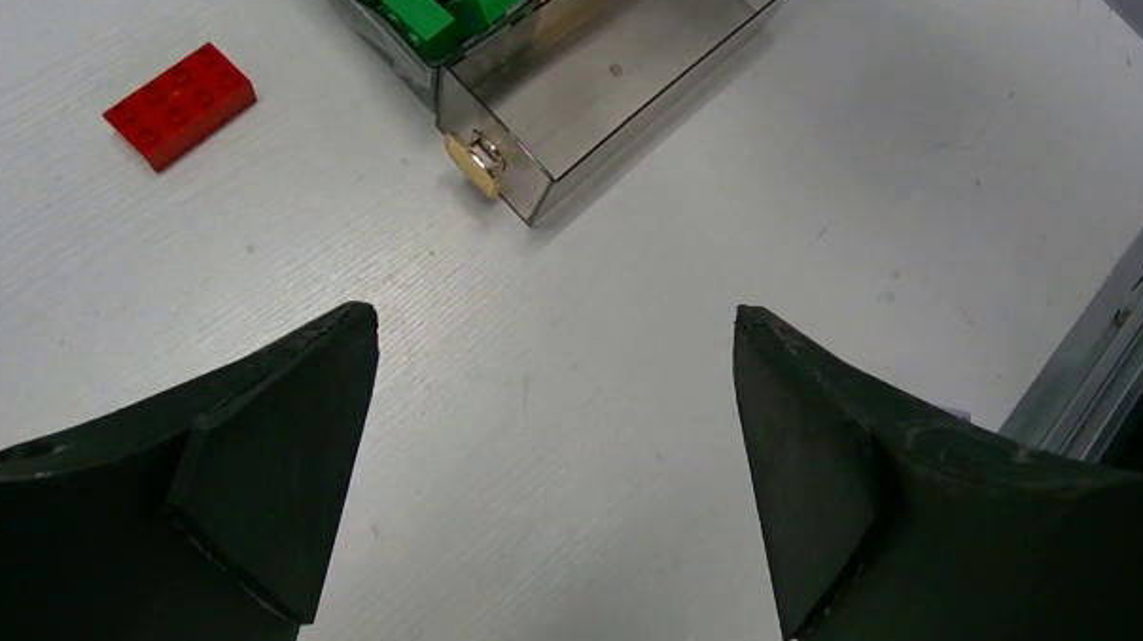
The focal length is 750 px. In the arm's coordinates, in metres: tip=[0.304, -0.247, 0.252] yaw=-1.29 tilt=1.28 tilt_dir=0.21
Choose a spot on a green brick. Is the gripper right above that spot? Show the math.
Green brick: pixel (426, 23)
Going straight down, the gripper lands at: (450, 446)
Error right in the image ≈ -0.032 m
Error up in the image ≈ 0.196 m
Image right, in the arm's axes = (cos(yaw), sin(yaw)) = (cos(-1.29), sin(-1.29)) = (0.277, -0.961)
Image up, in the arm's axes = (-sin(yaw), cos(yaw)) = (0.961, 0.277)
Move = error right × image right + error up × image up = -0.032 × (0.277, -0.961) + 0.196 × (0.961, 0.277) = (0.179, 0.085) m
Goal = tip + move = (0.304, -0.247) + (0.179, 0.085) = (0.483, -0.162) m
Length of the move = √(0.179² + 0.085²) = 0.198 m
Lined up (within 0.02 m)? 0.198 ≥ 0.02, so no
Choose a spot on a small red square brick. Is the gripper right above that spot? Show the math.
Small red square brick: pixel (199, 93)
Going straight down, the gripper lands at: (450, 446)
Error right in the image ≈ -0.139 m
Error up in the image ≈ 0.163 m
Image right, in the arm's axes = (cos(yaw), sin(yaw)) = (cos(-1.29), sin(-1.29)) = (0.277, -0.961)
Image up, in the arm's axes = (-sin(yaw), cos(yaw)) = (0.961, 0.277)
Move = error right × image right + error up × image up = -0.139 × (0.277, -0.961) + 0.163 × (0.961, 0.277) = (0.118, 0.179) m
Goal = tip + move = (0.304, -0.247) + (0.118, 0.179) = (0.422, -0.068) m
Length of the move = √(0.118² + 0.179²) = 0.214 m
Lined up (within 0.02 m)? 0.214 ≥ 0.02, so no
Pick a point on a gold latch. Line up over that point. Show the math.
Gold latch: pixel (475, 155)
Going straight down, the gripper lands at: (450, 446)
Error right in the image ≈ -0.002 m
Error up in the image ≈ 0.135 m
Image right, in the arm's axes = (cos(yaw), sin(yaw)) = (cos(-1.29), sin(-1.29)) = (0.277, -0.961)
Image up, in the arm's axes = (-sin(yaw), cos(yaw)) = (0.961, 0.277)
Move = error right × image right + error up × image up = -0.002 × (0.277, -0.961) + 0.135 × (0.961, 0.277) = (0.129, 0.039) m
Goal = tip + move = (0.304, -0.247) + (0.129, 0.039) = (0.433, -0.208) m
Length of the move = √(0.129² + 0.039²) = 0.135 m
Already lined up (within 0.02 m)? 0.135 ≥ 0.02, so no
